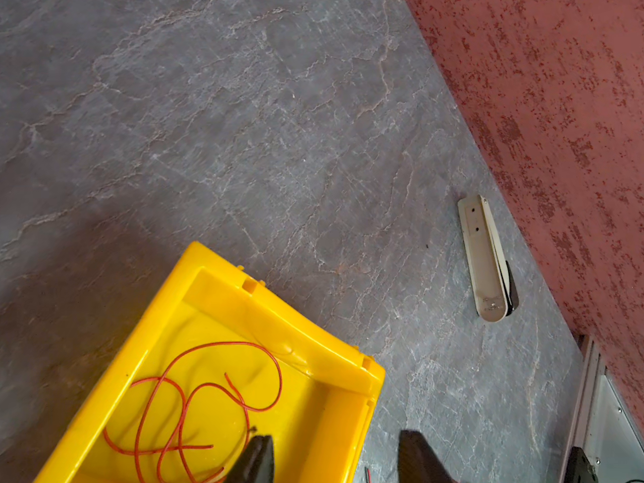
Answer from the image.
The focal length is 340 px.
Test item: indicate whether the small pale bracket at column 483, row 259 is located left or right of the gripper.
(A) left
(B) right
(B) right
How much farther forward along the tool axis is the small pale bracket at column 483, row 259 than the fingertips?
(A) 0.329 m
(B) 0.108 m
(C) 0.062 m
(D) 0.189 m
(A) 0.329 m
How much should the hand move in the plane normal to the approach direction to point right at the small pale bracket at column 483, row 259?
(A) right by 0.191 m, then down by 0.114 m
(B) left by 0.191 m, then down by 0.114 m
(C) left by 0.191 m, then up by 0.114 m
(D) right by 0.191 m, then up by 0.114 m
(A) right by 0.191 m, then down by 0.114 m
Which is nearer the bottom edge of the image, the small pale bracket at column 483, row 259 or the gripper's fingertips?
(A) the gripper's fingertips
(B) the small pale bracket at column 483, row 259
(A) the gripper's fingertips
